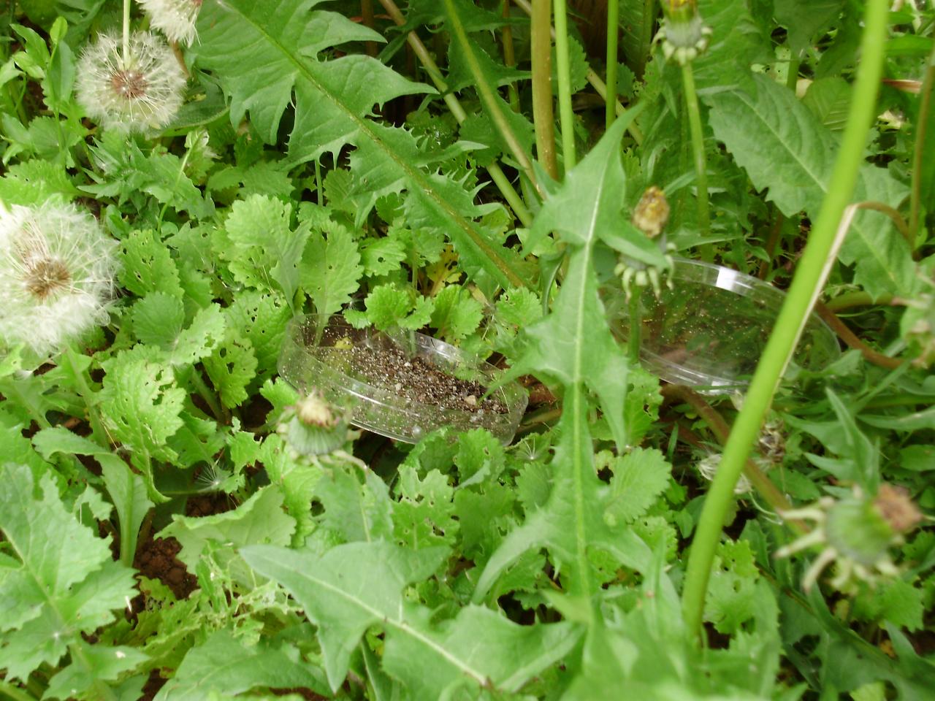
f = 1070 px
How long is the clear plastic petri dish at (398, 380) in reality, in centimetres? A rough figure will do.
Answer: 9 centimeters
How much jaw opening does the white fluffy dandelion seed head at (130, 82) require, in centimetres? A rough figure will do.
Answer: 4 centimeters
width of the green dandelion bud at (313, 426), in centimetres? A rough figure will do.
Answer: 2 centimeters
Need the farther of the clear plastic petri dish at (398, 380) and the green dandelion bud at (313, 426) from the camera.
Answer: The clear plastic petri dish
